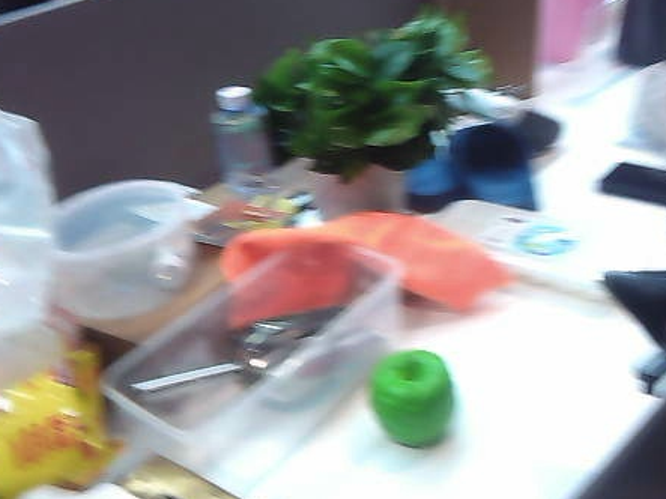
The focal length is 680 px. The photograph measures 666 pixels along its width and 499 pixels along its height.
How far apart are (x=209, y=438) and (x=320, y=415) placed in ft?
0.442

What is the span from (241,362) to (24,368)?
199 millimetres

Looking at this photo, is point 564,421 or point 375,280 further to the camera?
point 375,280

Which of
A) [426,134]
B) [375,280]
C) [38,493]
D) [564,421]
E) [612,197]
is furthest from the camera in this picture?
[612,197]

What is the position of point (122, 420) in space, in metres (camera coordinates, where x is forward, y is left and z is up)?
(0.571, 0.177, -0.144)

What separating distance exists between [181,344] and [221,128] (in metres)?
0.271

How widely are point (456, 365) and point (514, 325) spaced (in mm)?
92

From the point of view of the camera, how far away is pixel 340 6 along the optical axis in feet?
3.411

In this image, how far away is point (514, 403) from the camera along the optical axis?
641 mm

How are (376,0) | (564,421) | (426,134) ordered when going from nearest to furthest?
(564,421) → (426,134) → (376,0)

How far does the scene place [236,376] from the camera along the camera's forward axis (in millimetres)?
657

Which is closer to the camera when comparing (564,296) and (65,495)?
(65,495)

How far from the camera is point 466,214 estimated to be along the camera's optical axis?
899 millimetres

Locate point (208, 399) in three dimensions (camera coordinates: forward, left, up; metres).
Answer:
(0.642, 0.118, -0.142)

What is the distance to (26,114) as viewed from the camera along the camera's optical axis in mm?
782

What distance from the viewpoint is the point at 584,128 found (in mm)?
1143

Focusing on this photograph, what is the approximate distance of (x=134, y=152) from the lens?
2.911 feet

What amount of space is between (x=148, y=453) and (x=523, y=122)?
73.8 centimetres

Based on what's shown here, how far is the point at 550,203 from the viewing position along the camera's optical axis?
3.115 feet

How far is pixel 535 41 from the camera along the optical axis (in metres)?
1.184

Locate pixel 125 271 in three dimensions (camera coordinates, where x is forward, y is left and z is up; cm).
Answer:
(65.6, 20.0, -2.1)

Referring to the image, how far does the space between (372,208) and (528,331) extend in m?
0.251

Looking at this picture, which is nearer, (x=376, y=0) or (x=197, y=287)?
(x=197, y=287)
